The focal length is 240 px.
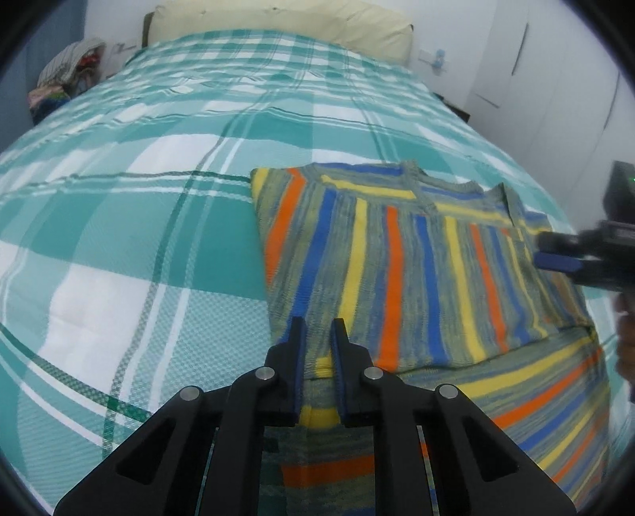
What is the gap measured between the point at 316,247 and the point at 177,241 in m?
0.086

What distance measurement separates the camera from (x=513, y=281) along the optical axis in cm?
15.6

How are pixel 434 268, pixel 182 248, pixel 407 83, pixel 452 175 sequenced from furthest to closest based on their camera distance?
pixel 407 83 > pixel 452 175 > pixel 434 268 > pixel 182 248

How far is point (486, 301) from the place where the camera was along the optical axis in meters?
0.140

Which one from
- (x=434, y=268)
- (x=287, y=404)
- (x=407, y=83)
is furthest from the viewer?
(x=407, y=83)

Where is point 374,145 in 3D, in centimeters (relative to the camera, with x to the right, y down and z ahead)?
(7.0, -13.8, 25.8)

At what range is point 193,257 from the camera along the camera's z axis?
0.131 m

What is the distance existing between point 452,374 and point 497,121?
1.791 metres

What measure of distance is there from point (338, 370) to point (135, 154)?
0.266 meters

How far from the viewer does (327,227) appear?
0.156 meters

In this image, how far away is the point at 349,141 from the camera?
10.03 inches

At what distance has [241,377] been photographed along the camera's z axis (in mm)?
72

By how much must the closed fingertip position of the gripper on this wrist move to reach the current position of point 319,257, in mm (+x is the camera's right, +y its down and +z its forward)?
(3, -38, 9)

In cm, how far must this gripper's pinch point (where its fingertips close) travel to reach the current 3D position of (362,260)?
4.9

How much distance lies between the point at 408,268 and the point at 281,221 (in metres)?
0.085

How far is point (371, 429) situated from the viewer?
3.38 inches

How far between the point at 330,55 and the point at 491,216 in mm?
1150

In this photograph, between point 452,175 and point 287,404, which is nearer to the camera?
point 287,404

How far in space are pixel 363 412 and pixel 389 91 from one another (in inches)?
36.29

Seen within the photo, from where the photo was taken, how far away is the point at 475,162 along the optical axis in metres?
0.317

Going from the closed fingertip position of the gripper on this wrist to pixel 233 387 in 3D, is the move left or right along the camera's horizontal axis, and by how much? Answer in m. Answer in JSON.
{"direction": "left", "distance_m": 0.025}

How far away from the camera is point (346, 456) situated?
7.7 cm

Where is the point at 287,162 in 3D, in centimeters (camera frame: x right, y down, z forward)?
(-2.4, -9.1, 20.6)

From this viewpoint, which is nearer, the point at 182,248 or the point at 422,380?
the point at 422,380

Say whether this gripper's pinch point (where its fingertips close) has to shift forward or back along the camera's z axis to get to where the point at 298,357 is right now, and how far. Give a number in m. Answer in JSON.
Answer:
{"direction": "back", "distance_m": 0.043}

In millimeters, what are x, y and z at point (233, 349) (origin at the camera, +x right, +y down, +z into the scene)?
(-38, 40, 106)

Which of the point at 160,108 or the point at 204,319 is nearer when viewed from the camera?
the point at 204,319
